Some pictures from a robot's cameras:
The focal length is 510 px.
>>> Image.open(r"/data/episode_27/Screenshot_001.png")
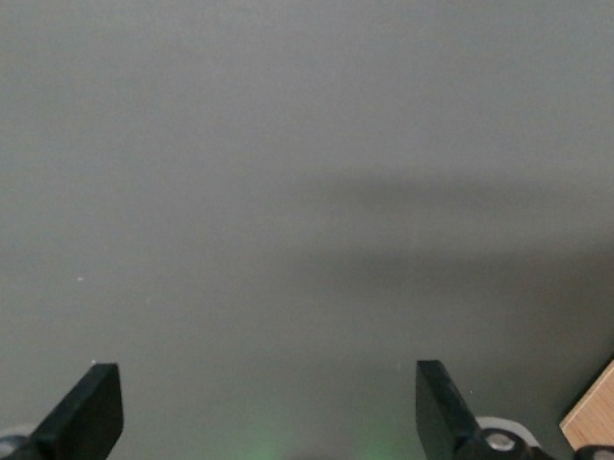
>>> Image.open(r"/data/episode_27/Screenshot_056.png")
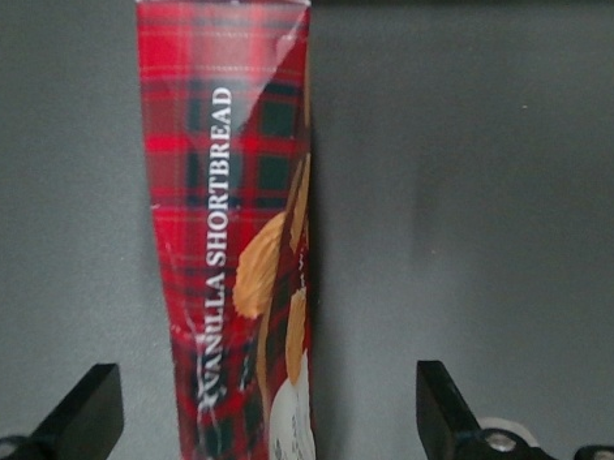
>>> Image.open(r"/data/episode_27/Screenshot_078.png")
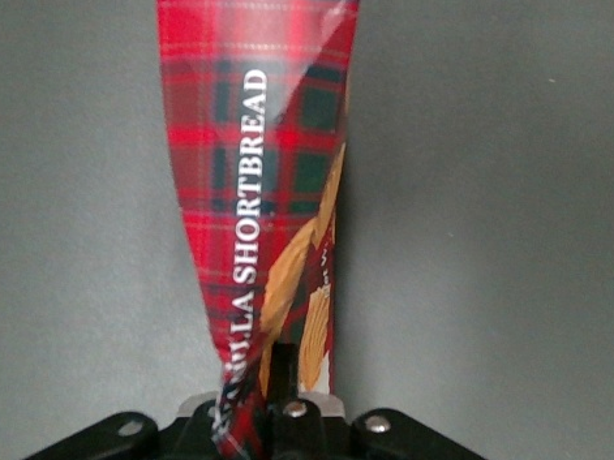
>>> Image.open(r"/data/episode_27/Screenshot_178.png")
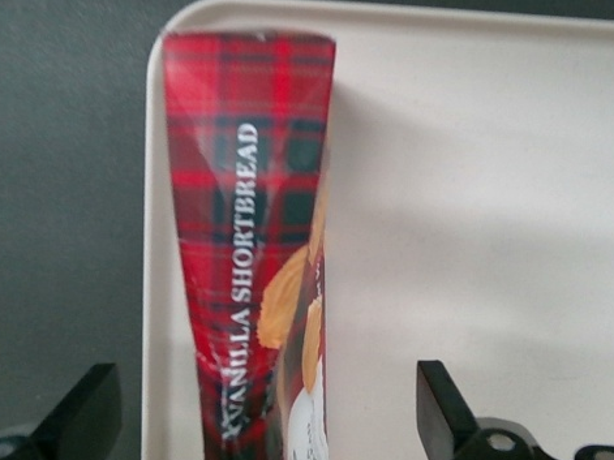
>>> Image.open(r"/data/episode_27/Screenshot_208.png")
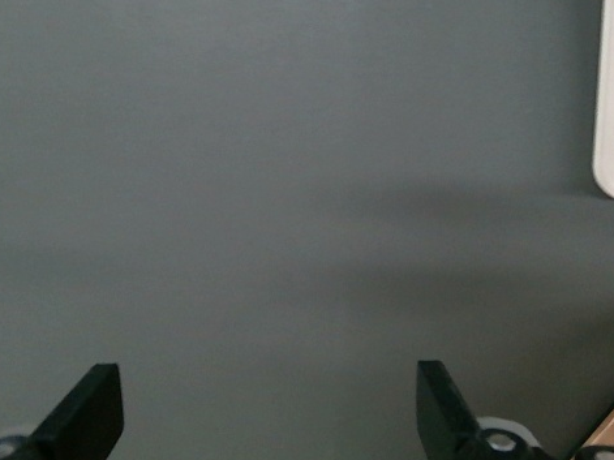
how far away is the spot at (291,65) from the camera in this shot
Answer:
Approx. 43.8 cm.
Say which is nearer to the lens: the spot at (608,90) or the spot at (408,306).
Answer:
The spot at (608,90).
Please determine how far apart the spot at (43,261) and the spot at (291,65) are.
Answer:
Approx. 32.2 cm.
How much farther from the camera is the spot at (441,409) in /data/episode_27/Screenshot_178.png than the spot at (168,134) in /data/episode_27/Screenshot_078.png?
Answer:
2.6 cm.
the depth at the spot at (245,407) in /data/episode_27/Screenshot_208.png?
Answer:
Approx. 55.1 cm.
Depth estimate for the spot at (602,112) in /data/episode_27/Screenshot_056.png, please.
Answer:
Approx. 22.2 cm.
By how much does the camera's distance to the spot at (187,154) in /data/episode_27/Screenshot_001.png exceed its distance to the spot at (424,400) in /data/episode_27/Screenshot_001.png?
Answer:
Approx. 38.6 cm.
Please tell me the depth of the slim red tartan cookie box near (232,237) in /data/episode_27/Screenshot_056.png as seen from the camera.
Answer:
Approx. 11.4 cm.
